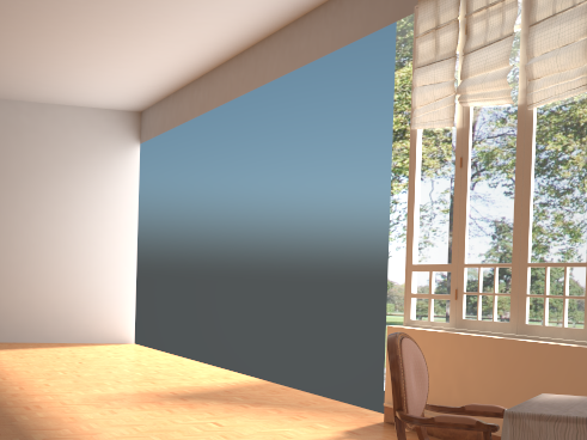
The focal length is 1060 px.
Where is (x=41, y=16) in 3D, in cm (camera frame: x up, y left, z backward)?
(225, 280, -1206)

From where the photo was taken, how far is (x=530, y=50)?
283 inches

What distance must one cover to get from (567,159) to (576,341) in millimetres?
1172

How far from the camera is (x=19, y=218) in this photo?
17.7 meters

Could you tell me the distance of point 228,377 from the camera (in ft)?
40.7

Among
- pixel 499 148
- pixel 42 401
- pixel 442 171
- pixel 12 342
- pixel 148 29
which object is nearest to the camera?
pixel 499 148

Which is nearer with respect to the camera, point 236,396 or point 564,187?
point 564,187

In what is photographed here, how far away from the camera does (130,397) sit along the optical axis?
391 inches

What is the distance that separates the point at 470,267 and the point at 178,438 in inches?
97.5

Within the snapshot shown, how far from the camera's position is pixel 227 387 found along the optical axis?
1113cm

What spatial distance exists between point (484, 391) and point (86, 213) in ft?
39.2

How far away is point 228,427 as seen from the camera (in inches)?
318

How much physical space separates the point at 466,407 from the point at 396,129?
10.8 metres

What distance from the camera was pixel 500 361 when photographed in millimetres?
7116

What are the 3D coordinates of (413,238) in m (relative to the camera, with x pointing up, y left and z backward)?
(-0.16, -0.98, -8.72)

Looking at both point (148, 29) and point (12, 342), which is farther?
point (12, 342)

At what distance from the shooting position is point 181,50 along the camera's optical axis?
534 inches

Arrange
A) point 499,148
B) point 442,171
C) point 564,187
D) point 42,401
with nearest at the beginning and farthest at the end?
point 564,187, point 499,148, point 442,171, point 42,401

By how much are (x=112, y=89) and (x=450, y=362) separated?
9988 mm

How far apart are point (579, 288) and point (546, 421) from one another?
2.98 meters

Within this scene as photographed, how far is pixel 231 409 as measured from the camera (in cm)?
923

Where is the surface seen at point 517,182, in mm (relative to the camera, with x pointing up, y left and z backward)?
(257, -1544, -7347)

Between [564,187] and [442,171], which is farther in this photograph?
[442,171]
